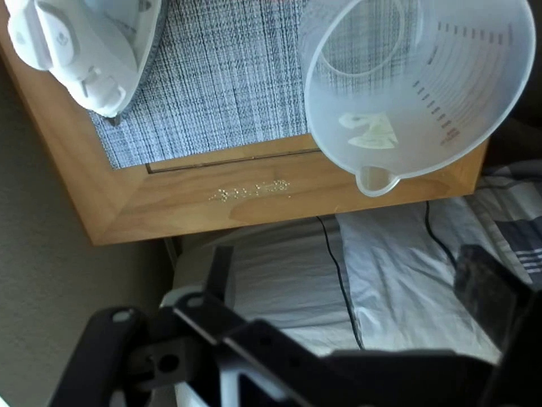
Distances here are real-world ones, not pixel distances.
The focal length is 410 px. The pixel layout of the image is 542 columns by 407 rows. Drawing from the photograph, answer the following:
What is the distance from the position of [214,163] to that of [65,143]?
13.2 centimetres

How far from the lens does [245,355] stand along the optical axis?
86 millimetres

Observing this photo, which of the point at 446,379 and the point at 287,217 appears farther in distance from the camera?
the point at 287,217

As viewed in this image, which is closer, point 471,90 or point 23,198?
point 471,90

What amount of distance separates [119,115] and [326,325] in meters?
0.43

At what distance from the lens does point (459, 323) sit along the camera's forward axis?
0.61m

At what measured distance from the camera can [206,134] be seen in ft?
1.24

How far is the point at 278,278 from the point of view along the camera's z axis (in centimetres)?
70.1

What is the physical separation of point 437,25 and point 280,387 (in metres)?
0.34

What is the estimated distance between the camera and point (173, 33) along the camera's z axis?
1.063 feet

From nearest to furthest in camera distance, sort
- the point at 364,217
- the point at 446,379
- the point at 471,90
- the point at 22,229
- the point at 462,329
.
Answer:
the point at 446,379 < the point at 471,90 < the point at 22,229 < the point at 462,329 < the point at 364,217

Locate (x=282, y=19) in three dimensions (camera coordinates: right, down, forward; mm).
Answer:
(9, -145, 327)

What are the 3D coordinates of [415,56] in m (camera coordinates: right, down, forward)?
(0.124, -0.126, 0.356)

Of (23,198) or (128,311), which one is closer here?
(128,311)

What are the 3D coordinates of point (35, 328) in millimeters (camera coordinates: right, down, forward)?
(-258, 136, 451)

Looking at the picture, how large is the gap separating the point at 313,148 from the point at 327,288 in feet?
1.09

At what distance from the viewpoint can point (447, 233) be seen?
0.67 m

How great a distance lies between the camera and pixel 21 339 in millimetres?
428

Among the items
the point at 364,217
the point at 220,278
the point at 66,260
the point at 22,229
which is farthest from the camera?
the point at 364,217

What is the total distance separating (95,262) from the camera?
0.59m

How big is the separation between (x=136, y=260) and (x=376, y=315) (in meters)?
0.42

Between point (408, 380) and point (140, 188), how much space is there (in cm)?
35.6

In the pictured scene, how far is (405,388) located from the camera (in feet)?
0.28
